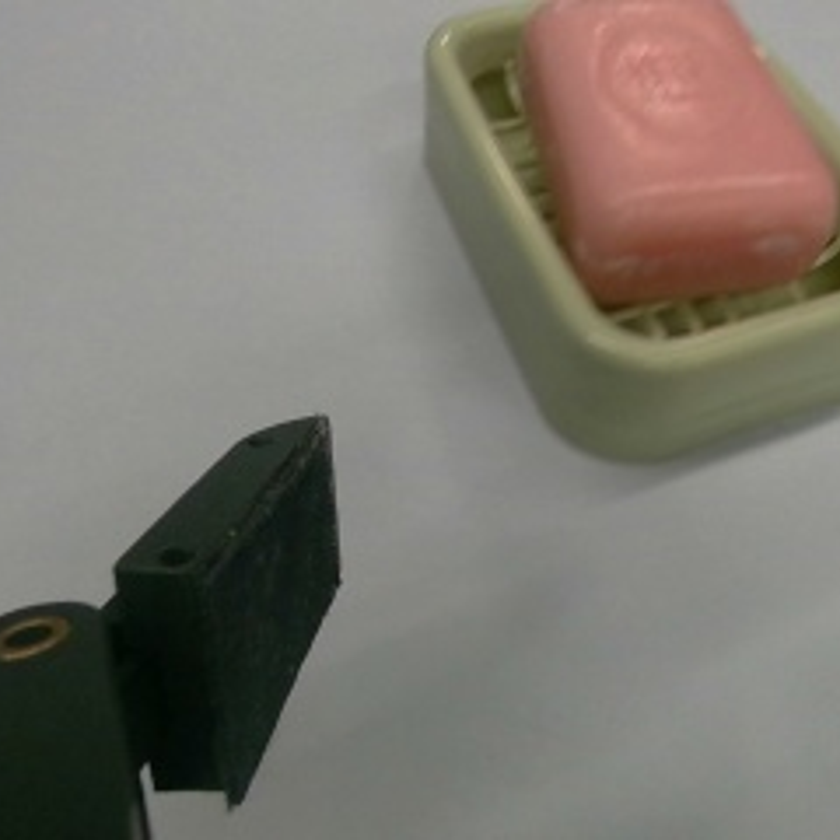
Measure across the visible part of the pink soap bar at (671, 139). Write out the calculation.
Actual size ≈ 5.1 cm
Endpoints: (548, 174), (790, 106)
Size in pixels = √((790 − 548)² + (174 − 106)²) = 251 px
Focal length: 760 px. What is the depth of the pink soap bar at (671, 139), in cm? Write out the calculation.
Depth = focal length × actual size / size in pixels = 760 × 5.1 / 251 = 15.4 cm
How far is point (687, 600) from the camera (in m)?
0.146
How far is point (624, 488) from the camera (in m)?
0.159
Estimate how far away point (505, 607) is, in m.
0.144
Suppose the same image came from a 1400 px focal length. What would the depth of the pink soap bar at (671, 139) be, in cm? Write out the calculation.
Depth = focal length × actual size / size in pixels = 1400 × 5.1 / 251 = 28.4 cm
